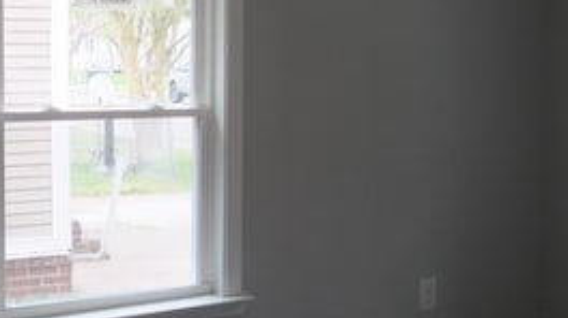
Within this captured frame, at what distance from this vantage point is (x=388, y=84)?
4411mm

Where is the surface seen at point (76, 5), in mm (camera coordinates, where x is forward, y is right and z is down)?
(3914, -766, -575)

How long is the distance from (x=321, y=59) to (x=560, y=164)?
137 centimetres

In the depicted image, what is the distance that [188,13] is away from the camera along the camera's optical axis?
410cm

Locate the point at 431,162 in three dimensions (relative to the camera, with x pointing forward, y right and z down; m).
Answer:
(4.57, 0.66, 0.02)

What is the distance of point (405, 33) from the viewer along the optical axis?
14.5 feet

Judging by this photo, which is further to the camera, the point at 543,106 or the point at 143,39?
the point at 543,106

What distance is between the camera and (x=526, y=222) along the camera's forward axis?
4855mm

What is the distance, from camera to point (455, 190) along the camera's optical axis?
15.2 ft

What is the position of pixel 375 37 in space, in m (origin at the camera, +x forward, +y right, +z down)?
(4.36, 0.39, -0.52)

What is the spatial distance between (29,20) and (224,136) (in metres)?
0.85

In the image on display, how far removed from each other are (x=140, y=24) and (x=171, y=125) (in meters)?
0.41

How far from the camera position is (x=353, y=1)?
4.28 meters

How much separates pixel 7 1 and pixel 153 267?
1.17 meters

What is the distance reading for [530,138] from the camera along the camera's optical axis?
4.81 metres

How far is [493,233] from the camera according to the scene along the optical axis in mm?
4773

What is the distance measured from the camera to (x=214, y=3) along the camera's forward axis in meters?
4.08

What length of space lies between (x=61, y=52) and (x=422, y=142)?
5.26 ft

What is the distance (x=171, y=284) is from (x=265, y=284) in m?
0.38
